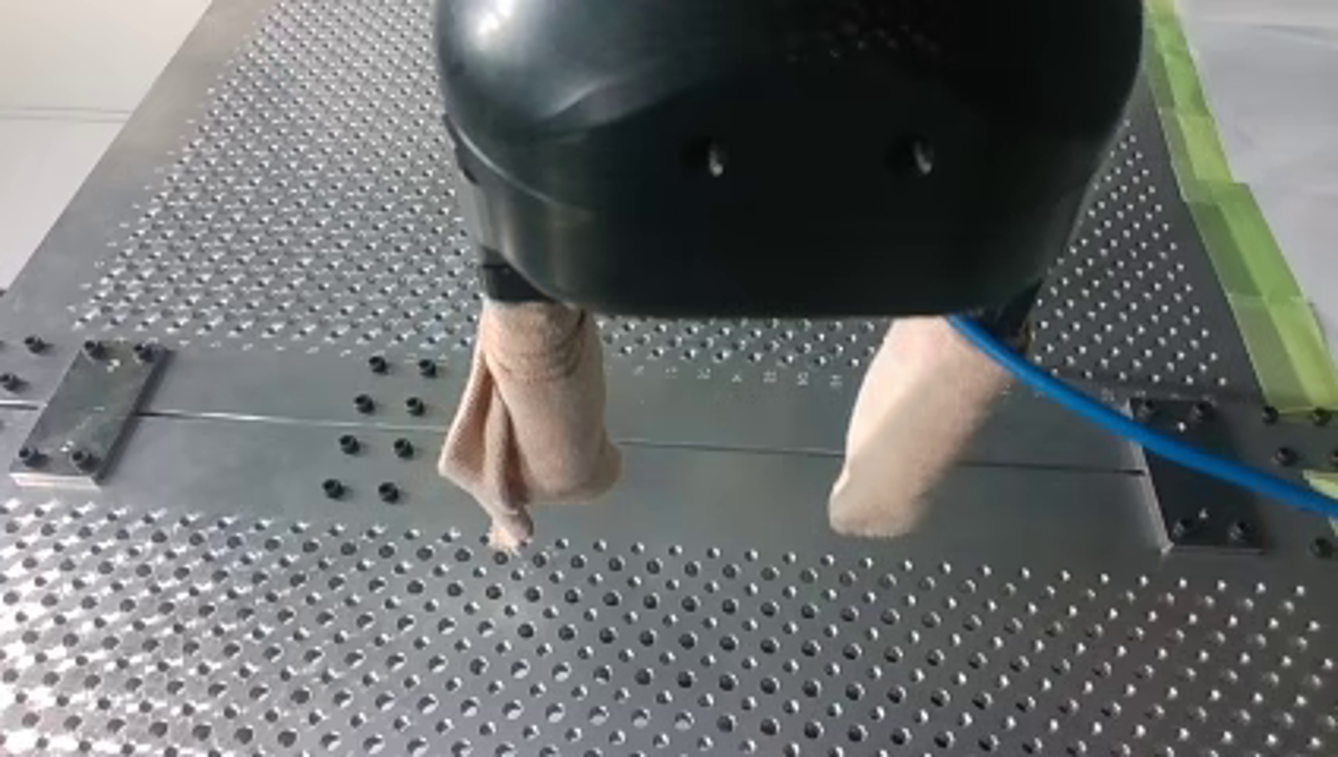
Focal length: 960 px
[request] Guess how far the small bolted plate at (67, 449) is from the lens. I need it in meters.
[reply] 0.532 m.
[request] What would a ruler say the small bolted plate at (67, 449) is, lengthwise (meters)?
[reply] 0.096 m.
